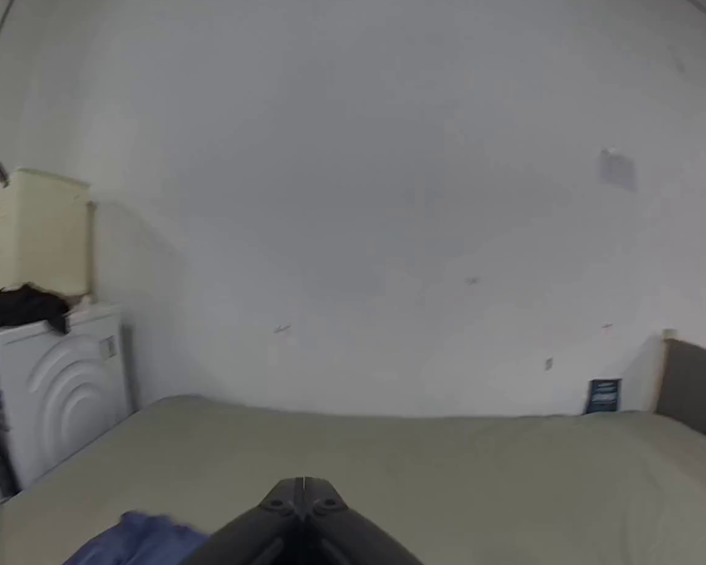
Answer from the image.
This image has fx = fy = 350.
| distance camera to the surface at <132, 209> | 1145 mm. |
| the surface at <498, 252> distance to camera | 1146 mm. |
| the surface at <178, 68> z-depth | 1134 mm. |
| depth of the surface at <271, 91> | 1138 mm. |
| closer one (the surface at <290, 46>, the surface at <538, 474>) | The surface at <538, 474>. |
